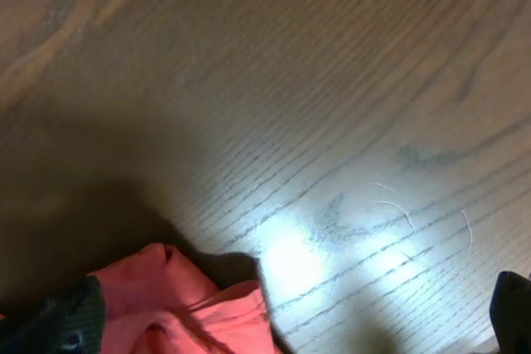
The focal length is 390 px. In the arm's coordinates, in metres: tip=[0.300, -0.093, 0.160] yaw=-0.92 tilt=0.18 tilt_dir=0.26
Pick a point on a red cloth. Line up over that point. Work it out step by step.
Red cloth: pixel (186, 329)
Spot straight below the gripper: (278, 148)
Gap right in the image ≈ -0.062 m
Gap up in the image ≈ -0.113 m
Image right, in the arm's axes = (cos(yaw), sin(yaw)) = (cos(-0.92), sin(-0.92)) = (0.606, -0.796)
Image up, in the arm's axes = (-sin(yaw), cos(yaw)) = (0.796, 0.606)
Move = gap right * image right + gap up * image up = -0.062 * (0.606, -0.796) + (-0.113) * (0.796, 0.606) = (-0.128, -0.019) m
Target = tip + move = (0.300, -0.093) + (-0.128, -0.019) = (0.172, -0.112) m
Distance to move = sqrt((-0.128)^2 + (-0.019)^2) = 0.129 m
Lined up before moving (within 0.02 m)? 0.129 >= 0.02, so no
